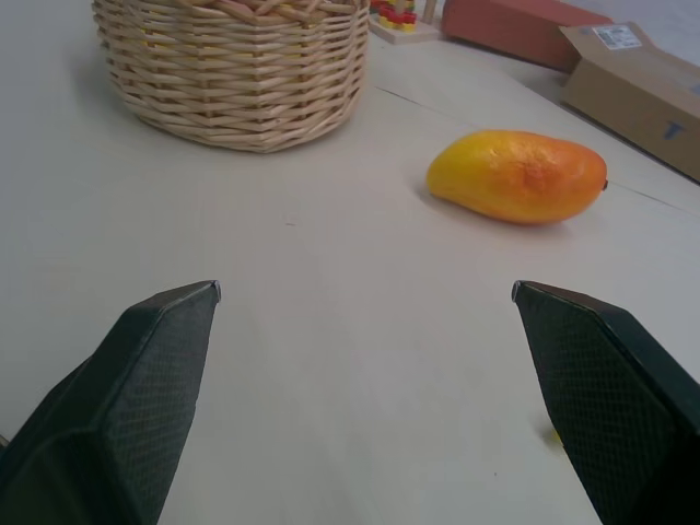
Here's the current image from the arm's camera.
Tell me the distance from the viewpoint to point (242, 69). I'd say 264 millimetres.
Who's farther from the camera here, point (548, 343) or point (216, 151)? I'd go with point (216, 151).
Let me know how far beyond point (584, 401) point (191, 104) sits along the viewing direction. 208 millimetres farther.
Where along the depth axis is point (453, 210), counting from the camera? 285 millimetres from the camera.
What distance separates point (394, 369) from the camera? About 196 millimetres from the camera.
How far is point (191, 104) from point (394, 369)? Straight line: 213 millimetres.
